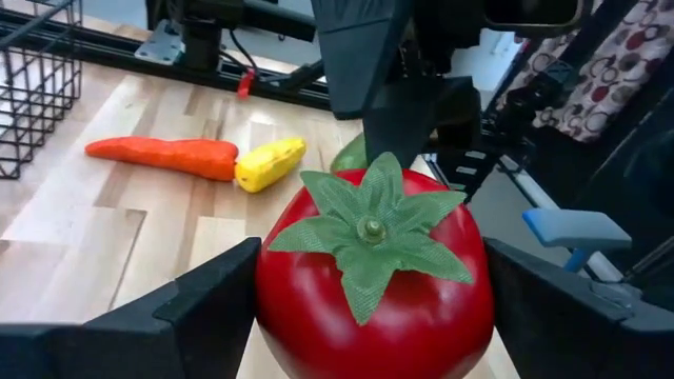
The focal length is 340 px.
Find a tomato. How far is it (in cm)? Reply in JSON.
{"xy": [422, 340], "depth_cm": 7.5}
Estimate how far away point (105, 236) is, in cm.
27.4
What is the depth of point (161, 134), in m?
0.399
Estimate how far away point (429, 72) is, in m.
0.181
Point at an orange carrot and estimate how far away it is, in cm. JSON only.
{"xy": [200, 157], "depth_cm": 34.5}
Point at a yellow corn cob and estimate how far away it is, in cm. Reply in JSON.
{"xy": [265, 164], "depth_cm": 35.8}
